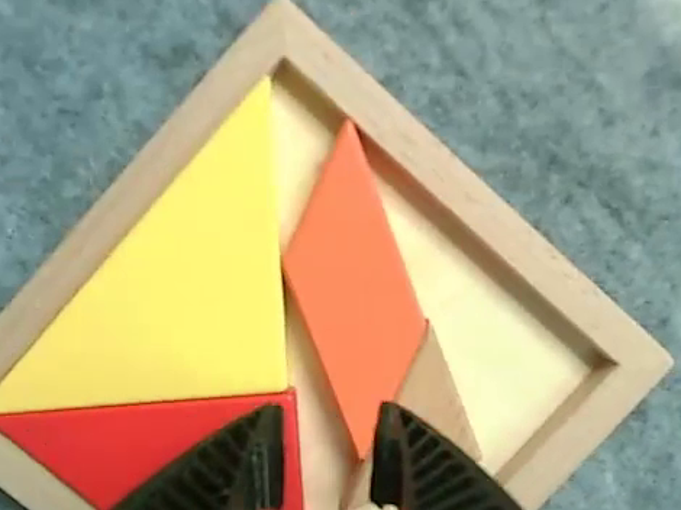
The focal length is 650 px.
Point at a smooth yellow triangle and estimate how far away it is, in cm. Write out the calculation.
Pixel: (178, 316)
Endpoints: (120, 242), (286, 385)
Apparent size = √((286 − 120)² + (385 − 242)²) = 219 px
Physical size ≈ 4.8 cm
Distance from the camera = focal length × physical size ÷ apparent size = 650 × 4.8 ÷ 219 = 14.2 cm
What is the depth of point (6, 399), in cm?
14.4
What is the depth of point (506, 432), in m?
0.16
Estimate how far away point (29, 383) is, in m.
0.14
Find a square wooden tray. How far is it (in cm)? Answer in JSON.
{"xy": [552, 365], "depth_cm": 15.5}
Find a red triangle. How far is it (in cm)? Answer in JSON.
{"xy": [102, 452], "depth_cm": 14.5}
